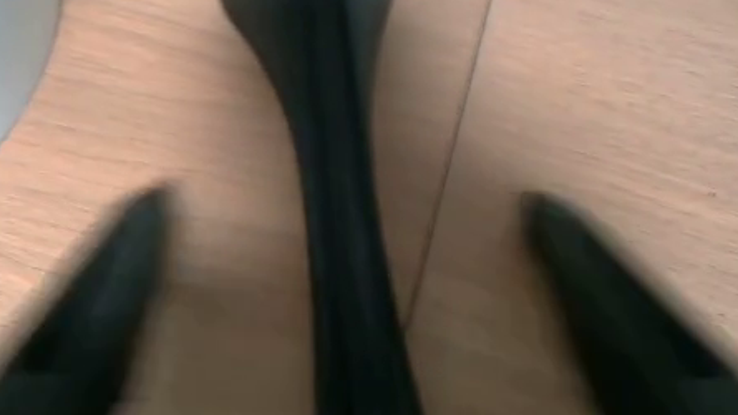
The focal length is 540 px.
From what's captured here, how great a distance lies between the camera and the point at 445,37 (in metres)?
0.14

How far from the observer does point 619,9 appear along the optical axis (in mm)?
142

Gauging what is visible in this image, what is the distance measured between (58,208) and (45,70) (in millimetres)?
40

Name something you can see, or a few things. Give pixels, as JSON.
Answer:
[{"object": "black handle", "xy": [332, 161]}]

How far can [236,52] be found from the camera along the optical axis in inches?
5.50

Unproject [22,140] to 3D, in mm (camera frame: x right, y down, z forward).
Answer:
(-91, -18, 133)

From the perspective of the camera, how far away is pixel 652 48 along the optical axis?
5.64 inches

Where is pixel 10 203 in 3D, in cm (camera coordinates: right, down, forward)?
(-9.2, -0.1, 12.9)

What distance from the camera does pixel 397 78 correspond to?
0.456 feet

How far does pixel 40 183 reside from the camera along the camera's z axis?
0.13 metres

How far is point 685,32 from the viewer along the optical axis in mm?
145

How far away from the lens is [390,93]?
0.14 m
